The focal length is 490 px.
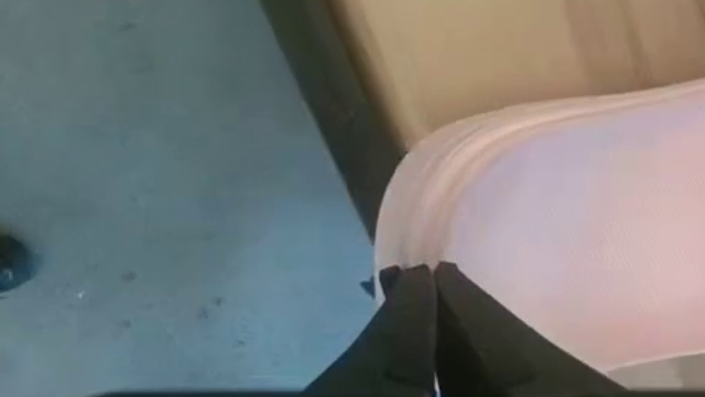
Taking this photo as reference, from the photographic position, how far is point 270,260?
1024 millimetres

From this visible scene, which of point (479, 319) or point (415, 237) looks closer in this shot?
point (479, 319)

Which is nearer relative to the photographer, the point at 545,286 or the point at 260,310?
the point at 545,286

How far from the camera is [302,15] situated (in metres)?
0.169

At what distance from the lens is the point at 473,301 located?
0.080m

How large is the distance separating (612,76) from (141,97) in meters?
0.932

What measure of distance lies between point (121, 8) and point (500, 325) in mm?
1024

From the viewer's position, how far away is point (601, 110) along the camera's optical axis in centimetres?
14.0

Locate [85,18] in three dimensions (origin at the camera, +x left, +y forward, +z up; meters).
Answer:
(0.481, 0.924, 0.325)

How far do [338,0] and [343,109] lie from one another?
3.7 centimetres

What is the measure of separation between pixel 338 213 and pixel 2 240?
0.651 meters

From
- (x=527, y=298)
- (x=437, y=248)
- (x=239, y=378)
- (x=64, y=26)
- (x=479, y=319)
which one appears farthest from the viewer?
(x=239, y=378)

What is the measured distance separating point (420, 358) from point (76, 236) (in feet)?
3.566

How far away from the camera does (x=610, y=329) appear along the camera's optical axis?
0.163m

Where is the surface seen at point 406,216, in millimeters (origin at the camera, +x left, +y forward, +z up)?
(-14, 123, -5)

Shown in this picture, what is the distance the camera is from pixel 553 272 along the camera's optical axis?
15.3 cm

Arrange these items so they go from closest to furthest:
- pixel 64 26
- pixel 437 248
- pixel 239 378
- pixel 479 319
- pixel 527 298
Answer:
pixel 479 319 → pixel 437 248 → pixel 527 298 → pixel 64 26 → pixel 239 378

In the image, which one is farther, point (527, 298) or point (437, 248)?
point (527, 298)

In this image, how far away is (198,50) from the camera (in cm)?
94.0

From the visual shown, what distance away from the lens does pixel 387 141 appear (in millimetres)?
179

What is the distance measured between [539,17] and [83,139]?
98.1cm

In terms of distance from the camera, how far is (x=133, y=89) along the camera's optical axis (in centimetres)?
95.0

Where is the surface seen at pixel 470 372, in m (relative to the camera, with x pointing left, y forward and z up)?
(-0.016, 0.066, -0.024)
